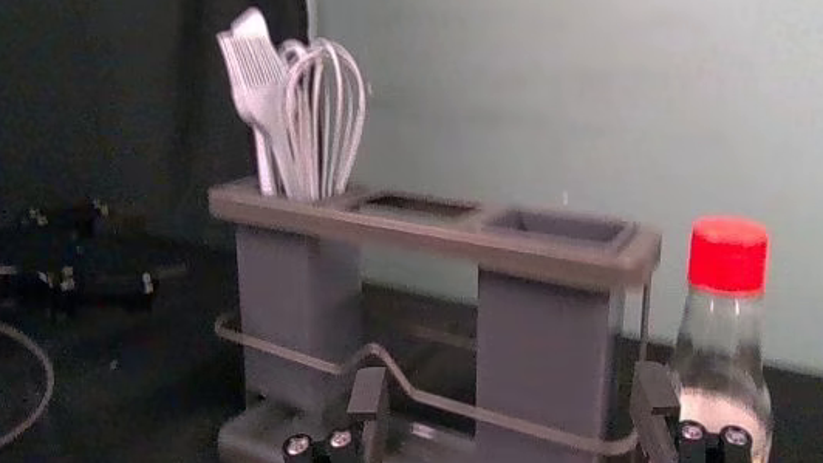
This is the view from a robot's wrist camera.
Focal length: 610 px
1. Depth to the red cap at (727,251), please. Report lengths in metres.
0.233
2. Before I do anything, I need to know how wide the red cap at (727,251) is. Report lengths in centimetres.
2.8
